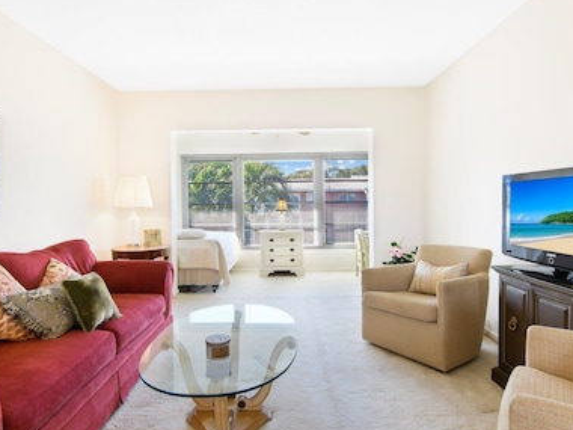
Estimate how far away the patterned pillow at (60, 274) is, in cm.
240.2
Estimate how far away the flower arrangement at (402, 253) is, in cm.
410.2
